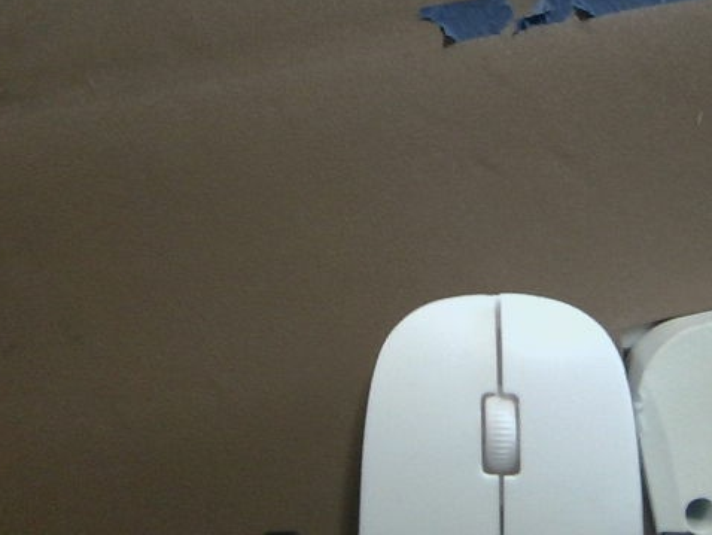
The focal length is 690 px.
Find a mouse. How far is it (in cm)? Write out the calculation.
Pixel: (499, 426)
Endpoints: (367, 414), (632, 414)
Size in the image = 632 − 367 = 265 px
Real size ≈ 5.5 cm
Distance = focal length × real size / size in the image = 690 × 5.5 / 265 = 14.3 cm
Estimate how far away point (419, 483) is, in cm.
13.9
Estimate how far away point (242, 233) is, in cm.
16.6
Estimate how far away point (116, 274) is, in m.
0.164
